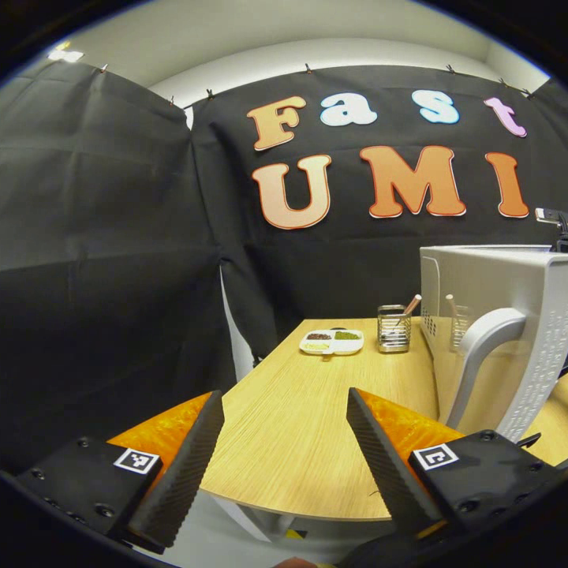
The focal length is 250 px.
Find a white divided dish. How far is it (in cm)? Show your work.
Position in the image: (331, 341)
Edge pixels: (300, 341), (364, 341)
Size in the image = 364 − 300 = 64 px
Real size ≈ 16.9 cm
Depth = focal length × real size / size in the image = 250 × 16.9 / 64 = 66.0 cm
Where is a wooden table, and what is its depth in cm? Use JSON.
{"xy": [286, 442], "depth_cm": 27.9}
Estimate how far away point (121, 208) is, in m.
0.64
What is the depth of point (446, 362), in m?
0.31
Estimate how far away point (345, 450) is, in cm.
24.6
